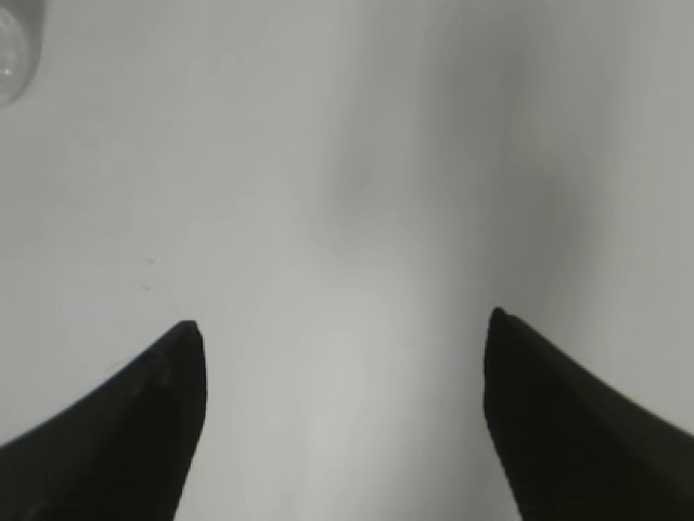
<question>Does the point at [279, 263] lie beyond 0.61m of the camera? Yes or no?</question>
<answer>No</answer>
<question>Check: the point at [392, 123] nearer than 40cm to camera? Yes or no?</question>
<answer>Yes</answer>
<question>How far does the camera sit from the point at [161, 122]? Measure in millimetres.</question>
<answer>296</answer>
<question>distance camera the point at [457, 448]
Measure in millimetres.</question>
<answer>281</answer>
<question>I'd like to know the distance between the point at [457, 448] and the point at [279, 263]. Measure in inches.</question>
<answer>5.4</answer>
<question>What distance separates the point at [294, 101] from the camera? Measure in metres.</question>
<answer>0.290</answer>
